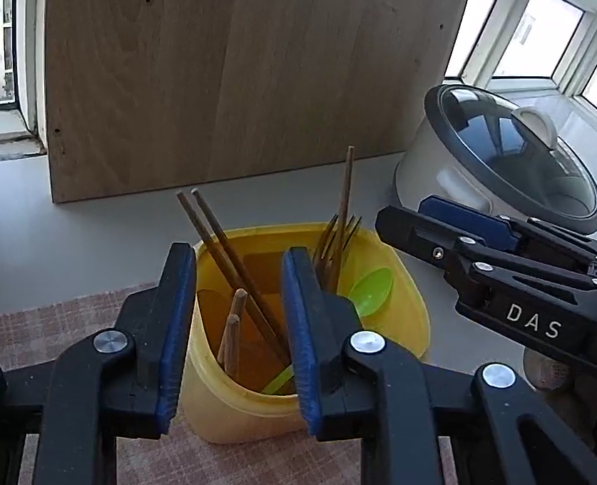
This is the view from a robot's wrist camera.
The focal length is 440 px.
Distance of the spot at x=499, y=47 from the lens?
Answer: Depth: 847 millimeters.
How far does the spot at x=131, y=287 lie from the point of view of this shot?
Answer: It's about 367 millimeters away.
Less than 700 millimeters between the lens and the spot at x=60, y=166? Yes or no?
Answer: yes
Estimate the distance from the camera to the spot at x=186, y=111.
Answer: The depth is 410 millimeters.
